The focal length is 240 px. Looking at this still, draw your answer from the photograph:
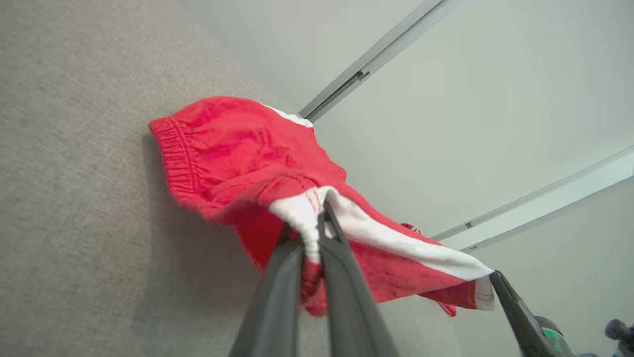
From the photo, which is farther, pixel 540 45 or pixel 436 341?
pixel 540 45

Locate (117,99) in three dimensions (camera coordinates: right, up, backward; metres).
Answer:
(-0.150, 0.056, -0.180)

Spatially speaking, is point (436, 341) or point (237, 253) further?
point (436, 341)

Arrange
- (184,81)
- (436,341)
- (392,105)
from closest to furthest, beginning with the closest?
(184,81) < (436,341) < (392,105)

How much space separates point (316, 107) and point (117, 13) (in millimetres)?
594

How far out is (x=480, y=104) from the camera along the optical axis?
2.650 ft

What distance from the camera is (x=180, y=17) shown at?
0.329m

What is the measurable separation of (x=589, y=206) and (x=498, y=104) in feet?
2.136

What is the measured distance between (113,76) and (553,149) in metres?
1.359

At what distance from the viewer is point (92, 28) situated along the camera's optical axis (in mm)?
196

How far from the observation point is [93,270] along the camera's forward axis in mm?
126

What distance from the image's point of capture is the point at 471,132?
2.888 feet

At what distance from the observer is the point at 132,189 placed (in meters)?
0.158

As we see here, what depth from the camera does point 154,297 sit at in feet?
0.467

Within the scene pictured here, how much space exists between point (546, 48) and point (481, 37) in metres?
0.222

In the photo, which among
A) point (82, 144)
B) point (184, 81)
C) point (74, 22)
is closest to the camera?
point (82, 144)

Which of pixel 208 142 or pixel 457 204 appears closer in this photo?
pixel 208 142

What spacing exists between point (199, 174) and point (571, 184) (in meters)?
1.512

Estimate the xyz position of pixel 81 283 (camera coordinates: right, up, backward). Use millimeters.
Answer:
(-120, -56, -120)

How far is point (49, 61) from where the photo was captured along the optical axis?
0.154m

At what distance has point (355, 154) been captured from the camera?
0.932 metres

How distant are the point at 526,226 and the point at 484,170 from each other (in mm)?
379

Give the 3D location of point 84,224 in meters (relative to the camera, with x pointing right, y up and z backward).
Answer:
(-0.127, -0.028, -0.130)
